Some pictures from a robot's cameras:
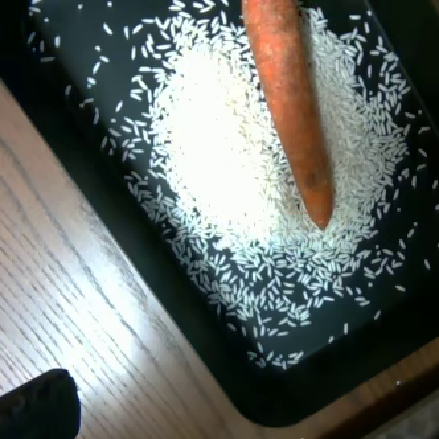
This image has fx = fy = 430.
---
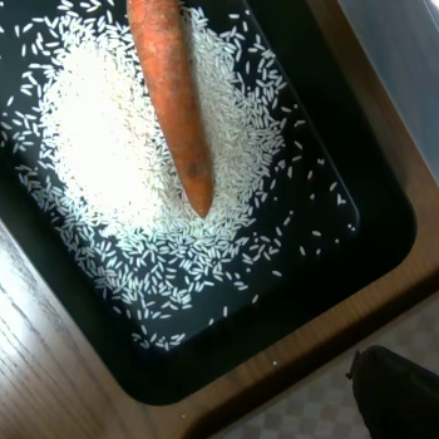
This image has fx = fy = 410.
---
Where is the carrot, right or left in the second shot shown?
left

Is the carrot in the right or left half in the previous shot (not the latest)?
right

